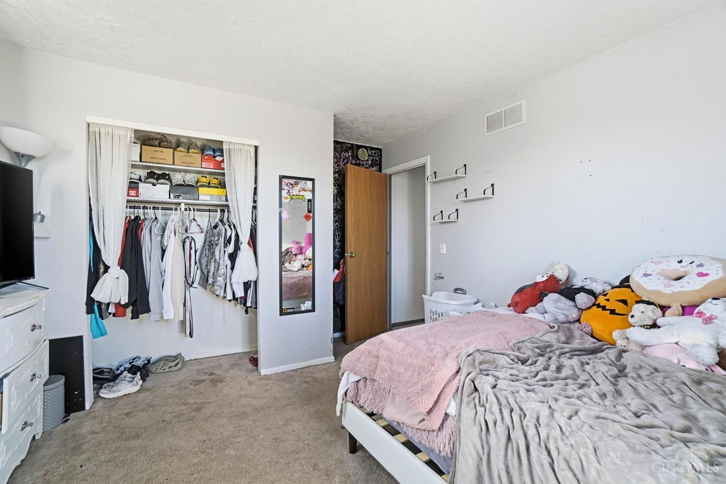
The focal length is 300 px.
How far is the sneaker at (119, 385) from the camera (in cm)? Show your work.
Edges: (98, 392), (142, 380)
Physical size across the view ≈ 37.1 cm
Apparent size = √((142 - 98)² + (392 - 380)²) = 46 px
Distance from the camera = focal length × physical size / apparent size = 300 × 37.1 / 46 = 242.0 cm
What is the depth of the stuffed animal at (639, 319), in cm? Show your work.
Edges: (651, 301), (623, 348)
Physical size across the view ≈ 27.3 cm
Apparent size = √((651 - 623)² + (348 - 301)²) = 55 px
Distance from the camera = focal length × physical size / apparent size = 300 × 27.3 / 55 = 148.9 cm
